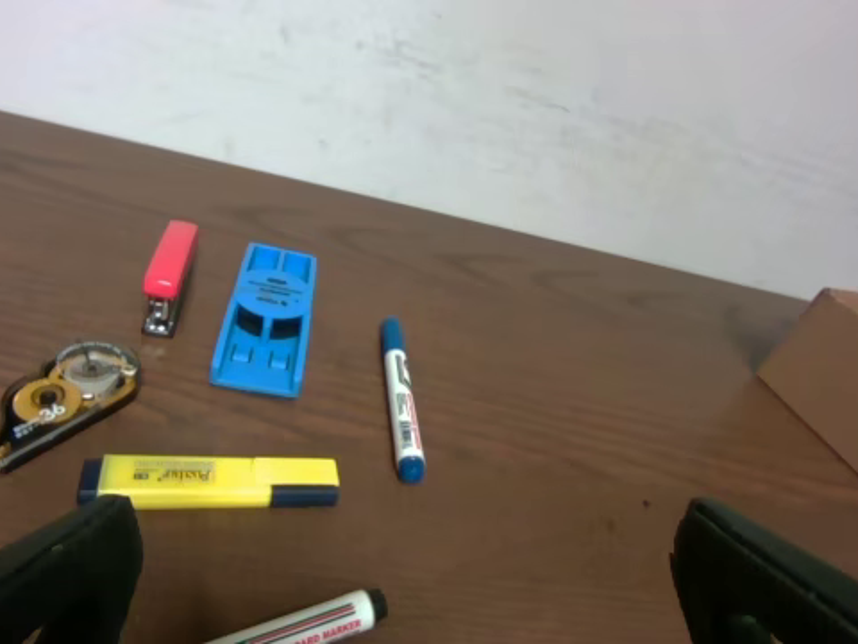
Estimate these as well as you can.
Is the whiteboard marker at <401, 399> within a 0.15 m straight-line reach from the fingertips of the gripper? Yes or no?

No

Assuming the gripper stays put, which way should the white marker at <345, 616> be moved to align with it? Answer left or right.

Right

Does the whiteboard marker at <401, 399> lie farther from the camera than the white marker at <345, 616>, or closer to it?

Farther

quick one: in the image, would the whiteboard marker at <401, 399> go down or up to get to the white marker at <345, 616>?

Down

